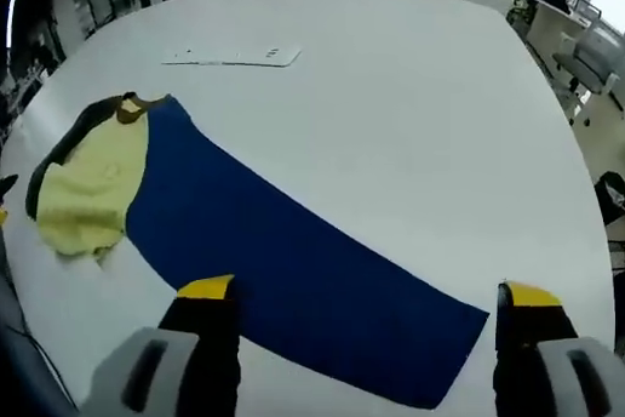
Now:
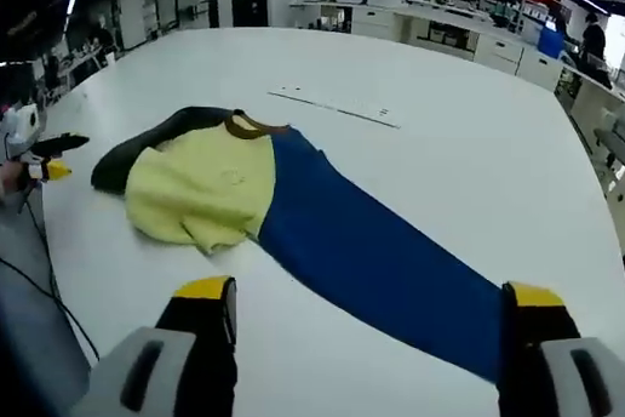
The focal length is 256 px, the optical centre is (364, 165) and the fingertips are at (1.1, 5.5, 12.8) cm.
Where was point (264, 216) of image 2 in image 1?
[127, 208]
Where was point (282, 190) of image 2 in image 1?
[150, 174]
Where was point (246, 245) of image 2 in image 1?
[122, 244]
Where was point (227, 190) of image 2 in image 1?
[105, 188]
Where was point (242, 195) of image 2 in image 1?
[116, 189]
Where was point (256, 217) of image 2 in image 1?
[120, 211]
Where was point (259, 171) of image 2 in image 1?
[134, 157]
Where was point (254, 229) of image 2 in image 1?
[123, 225]
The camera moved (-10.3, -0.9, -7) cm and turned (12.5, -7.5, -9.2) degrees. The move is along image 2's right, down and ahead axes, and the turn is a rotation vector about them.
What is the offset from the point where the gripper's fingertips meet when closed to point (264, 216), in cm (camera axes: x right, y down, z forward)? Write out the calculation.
Match in image 1: (127, 208)
Lens distortion: too large to triangulate
Depth ≈ 24.9 cm
Right of the camera ≈ -10.5 cm
Down from the camera ≈ 5.3 cm
From the fingertips = (right, down, depth) - fingertips = (-10.5, 5.3, 24.9) - (1.1, 5.5, 12.8) = (-11.6, -0.2, 12.1) cm
Between the fingers? no
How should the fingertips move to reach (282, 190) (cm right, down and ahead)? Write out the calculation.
Match in image 1: (150, 174)
Lens distortion: too large to triangulate
Depth ≈ 29.4 cm
Right of the camera ≈ -9.8 cm
Down from the camera ≈ 3.0 cm
From the fingertips = (right, down, depth) - fingertips = (-9.8, 3.0, 29.4) - (1.1, 5.5, 12.8) = (-10.9, -2.5, 16.6) cm
Between the fingers? no
